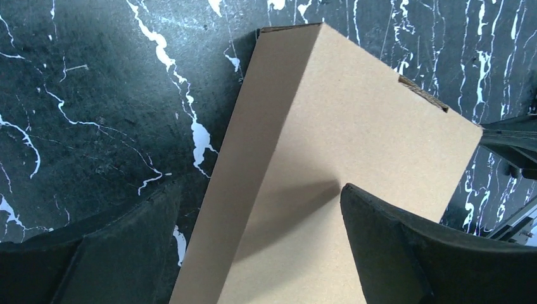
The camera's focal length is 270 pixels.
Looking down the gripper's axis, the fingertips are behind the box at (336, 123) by 17mm.
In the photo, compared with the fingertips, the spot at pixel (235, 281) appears lower.
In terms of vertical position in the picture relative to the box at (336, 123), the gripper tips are further down.
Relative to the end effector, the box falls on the right.
